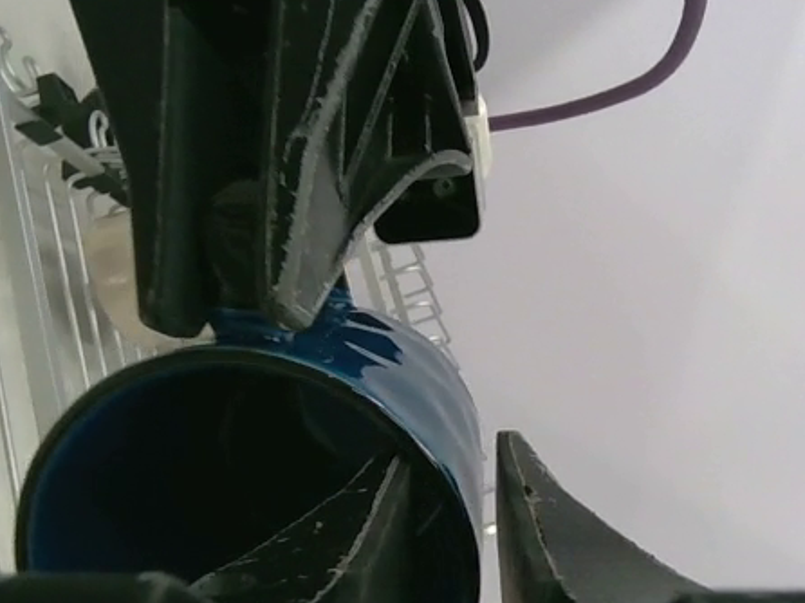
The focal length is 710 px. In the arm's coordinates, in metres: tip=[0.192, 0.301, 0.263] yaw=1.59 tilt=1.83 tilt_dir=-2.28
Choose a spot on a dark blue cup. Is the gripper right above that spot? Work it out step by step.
Dark blue cup: at (197, 448)
Spot straight below the gripper: (111, 570)
Offset right in the picture: about -0.017 m (as if seen from straight overhead; perspective puts the point's pixel right of the landing spot)
Offset up in the picture: about 0.026 m
Picture right, in the arm's axes = (cos(yaw), sin(yaw)) = (cos(1.59), sin(1.59)) = (-0.019, 1.000)
Picture up, in the arm's axes = (-sin(yaw), cos(yaw)) = (-1.000, -0.019)
Move = offset right * picture right + offset up * picture up = -0.017 * (-0.019, 1.000) + 0.026 * (-1.000, -0.019) = (-0.026, -0.017) m
New position = tip + move = (0.192, 0.301) + (-0.026, -0.017) = (0.166, 0.284) m
Distance to move = sqrt((-0.026)^2 + (-0.017)^2) = 0.031 m
Lined up (within 0.02 m)? 0.031 >= 0.02, so no
